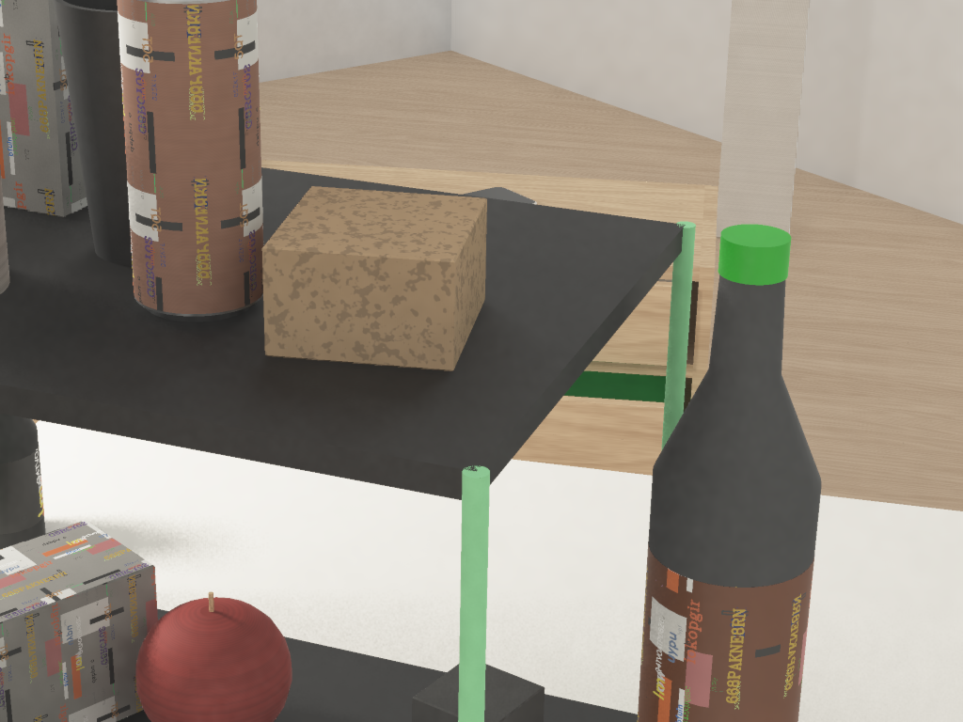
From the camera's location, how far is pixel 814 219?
12.005 ft

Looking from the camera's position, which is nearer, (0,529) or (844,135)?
(0,529)

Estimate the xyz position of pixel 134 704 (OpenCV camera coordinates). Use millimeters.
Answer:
(-179, 177, 978)

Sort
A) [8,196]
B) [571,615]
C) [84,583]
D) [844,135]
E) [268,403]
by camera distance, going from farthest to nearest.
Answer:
1. [844,135]
2. [571,615]
3. [84,583]
4. [8,196]
5. [268,403]

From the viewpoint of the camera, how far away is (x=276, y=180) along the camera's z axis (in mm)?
929

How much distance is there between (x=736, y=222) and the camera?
3.52 m

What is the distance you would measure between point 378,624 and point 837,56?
2923mm

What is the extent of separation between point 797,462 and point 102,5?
362 millimetres

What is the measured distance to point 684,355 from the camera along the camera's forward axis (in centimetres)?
90.2

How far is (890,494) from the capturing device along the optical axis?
2.59m

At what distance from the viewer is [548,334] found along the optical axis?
0.75 meters

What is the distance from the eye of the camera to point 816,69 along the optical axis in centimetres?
385.6

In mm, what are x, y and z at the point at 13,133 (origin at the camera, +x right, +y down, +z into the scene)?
(-214, -104, 867)

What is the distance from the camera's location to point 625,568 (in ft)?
3.79

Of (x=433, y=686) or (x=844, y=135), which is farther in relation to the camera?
(x=844, y=135)

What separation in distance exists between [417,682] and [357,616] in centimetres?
9.6

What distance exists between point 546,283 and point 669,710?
8.44 inches

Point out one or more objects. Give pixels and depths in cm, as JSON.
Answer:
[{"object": "bottle", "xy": [733, 516], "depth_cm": 82.4}]
